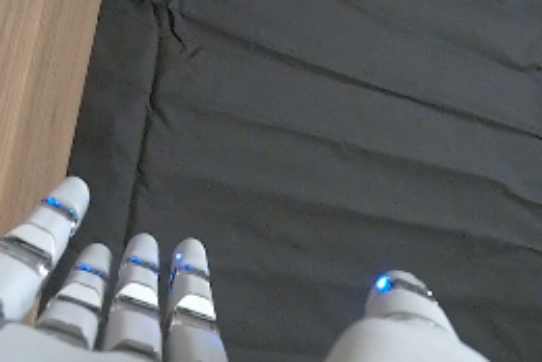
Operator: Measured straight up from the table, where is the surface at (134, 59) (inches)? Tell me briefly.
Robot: Its height is 1.3 inches.
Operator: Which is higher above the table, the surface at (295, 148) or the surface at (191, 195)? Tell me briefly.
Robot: It's the surface at (295, 148).
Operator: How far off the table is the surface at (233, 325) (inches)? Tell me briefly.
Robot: It's 9.1 inches up.
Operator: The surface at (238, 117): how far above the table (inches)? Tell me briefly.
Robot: Its height is 7.1 inches.
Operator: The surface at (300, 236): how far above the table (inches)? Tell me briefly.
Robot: Its height is 12.0 inches.
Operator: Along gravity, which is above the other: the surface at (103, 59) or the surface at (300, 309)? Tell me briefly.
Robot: The surface at (300, 309) is higher.
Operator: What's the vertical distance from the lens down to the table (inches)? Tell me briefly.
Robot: It's 4.5 inches up.
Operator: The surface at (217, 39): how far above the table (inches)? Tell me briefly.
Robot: Its height is 5.2 inches.
